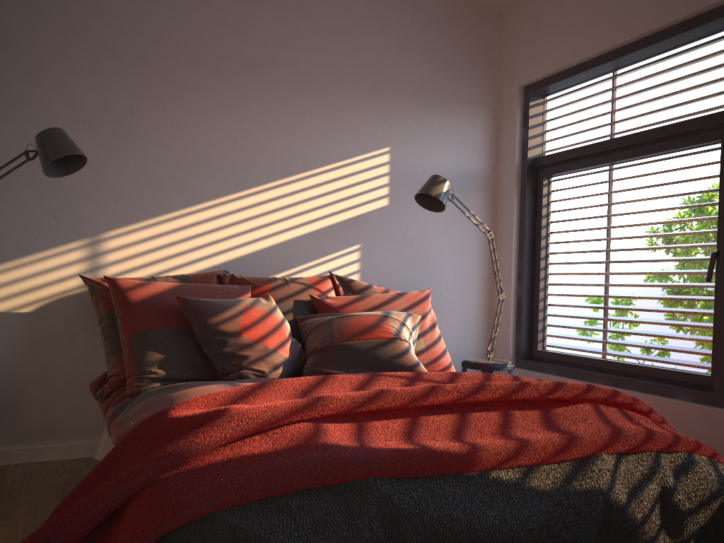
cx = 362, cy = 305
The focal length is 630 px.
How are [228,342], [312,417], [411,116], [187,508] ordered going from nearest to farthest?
1. [187,508]
2. [312,417]
3. [228,342]
4. [411,116]

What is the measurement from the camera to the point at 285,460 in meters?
1.58

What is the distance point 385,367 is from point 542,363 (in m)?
1.70

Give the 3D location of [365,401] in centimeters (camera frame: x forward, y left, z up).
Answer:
(183, -1, -28)

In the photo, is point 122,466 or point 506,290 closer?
point 122,466

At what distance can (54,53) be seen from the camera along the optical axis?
322cm

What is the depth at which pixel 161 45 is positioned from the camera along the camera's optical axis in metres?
3.45

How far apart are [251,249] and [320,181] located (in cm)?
62

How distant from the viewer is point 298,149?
382 cm

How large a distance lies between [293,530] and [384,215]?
2886mm

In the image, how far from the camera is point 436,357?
332cm

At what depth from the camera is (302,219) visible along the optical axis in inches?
151

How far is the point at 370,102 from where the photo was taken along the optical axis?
4.02 meters

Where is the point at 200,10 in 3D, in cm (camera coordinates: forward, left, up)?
(353, 91, 167)

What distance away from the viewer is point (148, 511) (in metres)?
1.47

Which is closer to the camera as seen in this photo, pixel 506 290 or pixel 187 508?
pixel 187 508

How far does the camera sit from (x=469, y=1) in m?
4.28

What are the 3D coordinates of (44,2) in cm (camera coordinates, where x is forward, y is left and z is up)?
(319, 162, 155)

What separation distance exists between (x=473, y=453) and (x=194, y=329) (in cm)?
158

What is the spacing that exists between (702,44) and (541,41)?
1.09 meters

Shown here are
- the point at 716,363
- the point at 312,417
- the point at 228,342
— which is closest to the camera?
the point at 312,417

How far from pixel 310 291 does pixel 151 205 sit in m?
1.00

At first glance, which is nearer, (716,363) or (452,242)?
(716,363)
